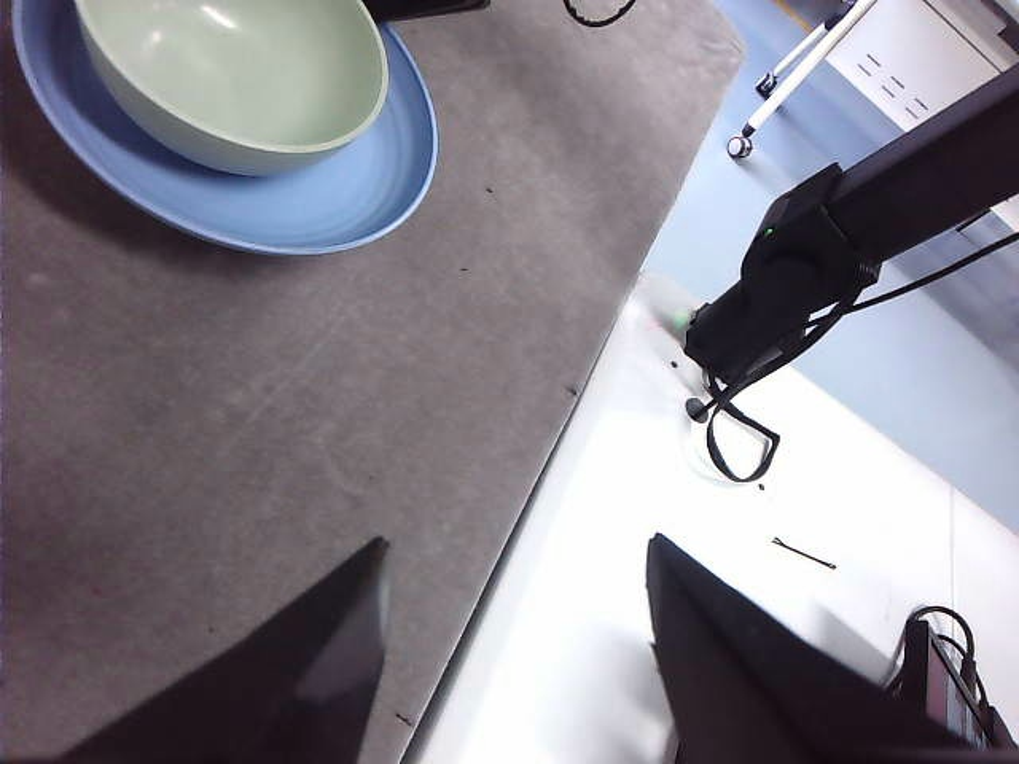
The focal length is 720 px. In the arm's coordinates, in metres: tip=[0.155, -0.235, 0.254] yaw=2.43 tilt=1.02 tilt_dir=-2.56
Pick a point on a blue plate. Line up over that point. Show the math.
Blue plate: pixel (341, 202)
Going straight down, the gripper lands at: (289, 750)
Gap right in the picture ≈ -0.026 m, after correcting for the viewing angle (in raw pixels, the point is right of the landing spot)
Gap up in the picture ≈ 0.295 m
Picture right, in the arm's axes = (cos(yaw), sin(yaw)) = (cos(2.43), sin(2.43)) = (-0.757, 0.653)
Picture up, in the arm's axes = (-sin(yaw), cos(yaw)) = (-0.653, -0.757)
Move = gap right · picture right + gap up · picture up = -0.026 · (-0.757, 0.653) + 0.295 · (-0.653, -0.757) = (-0.173, -0.240) m
New position = tip + move = (0.155, -0.235) + (-0.173, -0.240) = (-0.018, -0.475) m
Distance to move = √((-0.173)² + (-0.240)²) = 0.296 m
Lined up to begin with (within 0.02 m)? 0.296 ≥ 0.02, so no
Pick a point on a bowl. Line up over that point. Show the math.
Bowl: pixel (252, 86)
Going straight down, the gripper lands at: (289, 750)
Gap right in the picture ≈ -0.089 m
Gap up in the picture ≈ 0.333 m
Picture right, in the arm's axes = (cos(yaw), sin(yaw)) = (cos(2.43), sin(2.43)) = (-0.757, 0.653)
Picture up, in the arm's axes = (-sin(yaw), cos(yaw)) = (-0.653, -0.757)
Move = gap right · picture right + gap up · picture up = -0.089 · (-0.757, 0.653) + 0.333 · (-0.653, -0.757) = (-0.150, -0.310) m
New position = tip + move = (0.155, -0.235) + (-0.150, -0.310) = (0.005, -0.545) m
Distance to move = √((-0.150)² + (-0.310)²) = 0.344 m
Lined up to begin with (within 0.02 m)? 0.344 ≥ 0.02, so no
